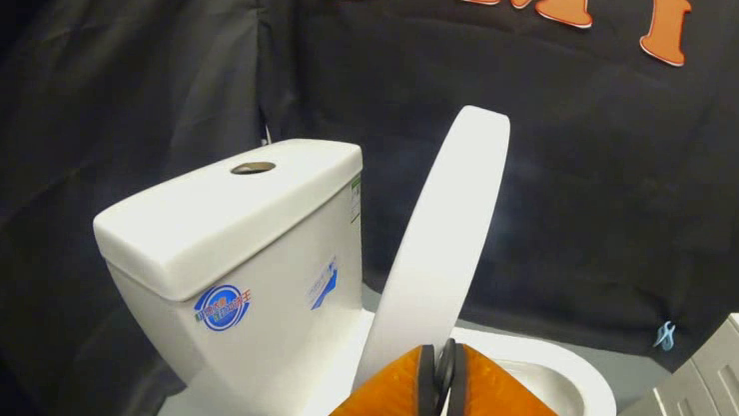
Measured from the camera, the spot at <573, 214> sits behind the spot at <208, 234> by 0.71m.
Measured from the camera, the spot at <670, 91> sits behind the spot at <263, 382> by 0.30m.
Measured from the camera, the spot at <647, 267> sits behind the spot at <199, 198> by 0.59m.
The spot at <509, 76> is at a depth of 0.82m.
